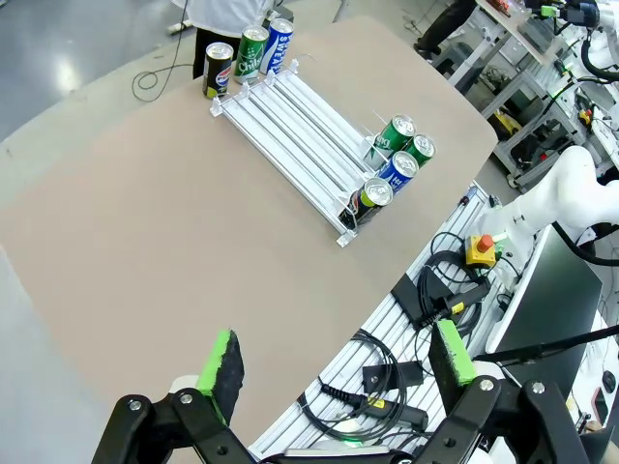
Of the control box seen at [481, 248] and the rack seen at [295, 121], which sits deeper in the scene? control box
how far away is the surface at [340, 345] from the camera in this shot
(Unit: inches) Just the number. 23.2
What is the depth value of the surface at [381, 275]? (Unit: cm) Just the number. 65.7
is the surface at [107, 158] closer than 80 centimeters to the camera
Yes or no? yes
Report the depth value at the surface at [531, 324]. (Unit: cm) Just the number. 84.7
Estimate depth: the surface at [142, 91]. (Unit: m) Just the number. 1.623
